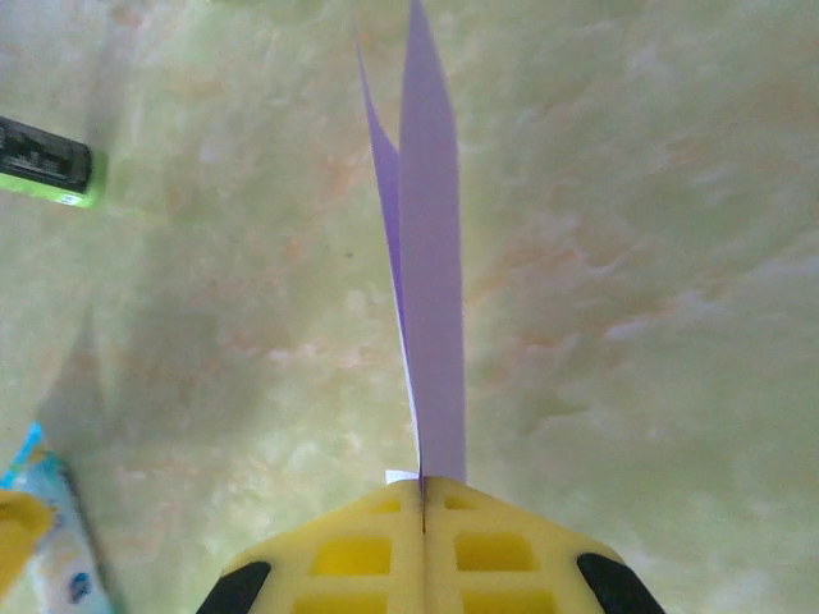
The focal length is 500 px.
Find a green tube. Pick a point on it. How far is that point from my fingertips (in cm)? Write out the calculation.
Where the fingertips would meet: at (422, 502), depth ≈ 9.3 cm
Green tube: at (44, 165), depth ≈ 35.6 cm
Forward = object depth - fingertip depth = 35.6 - 9.3 = 26.3 cm
Right of the fingertips ≈ -26.9 cm
Down from the fingertips ≈ -13.9 cm
Distance = sqrt(forward^2 + right^2 + down^2) = sqrt(26.3^2 + (-26.9)^2 + (-13.9)^2) = 40.1 cm
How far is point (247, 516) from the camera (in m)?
0.274
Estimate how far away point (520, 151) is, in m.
0.209
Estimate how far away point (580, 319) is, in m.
0.190
